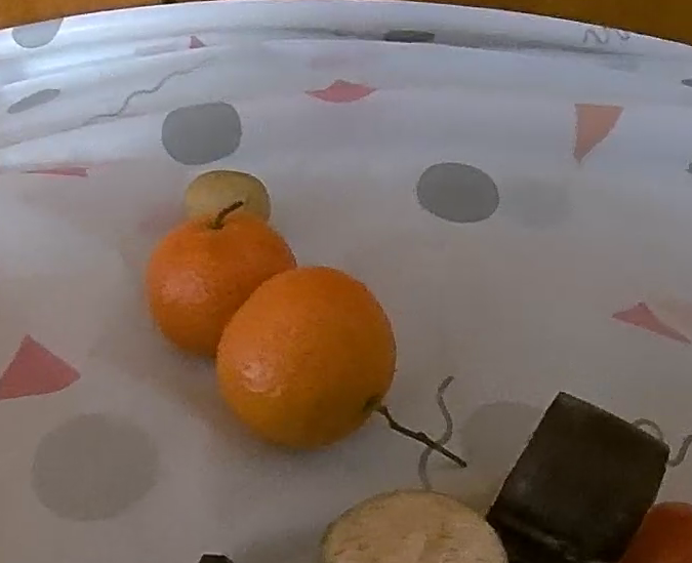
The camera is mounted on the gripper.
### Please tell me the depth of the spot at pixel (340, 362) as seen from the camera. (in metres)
0.128 metres

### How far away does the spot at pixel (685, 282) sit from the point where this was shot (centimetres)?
20.4 centimetres

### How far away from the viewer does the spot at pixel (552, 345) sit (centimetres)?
17.5 centimetres

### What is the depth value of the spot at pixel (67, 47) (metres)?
0.321 metres

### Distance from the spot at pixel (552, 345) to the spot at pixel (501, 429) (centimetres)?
3.8 centimetres

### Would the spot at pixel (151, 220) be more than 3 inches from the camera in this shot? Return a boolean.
True

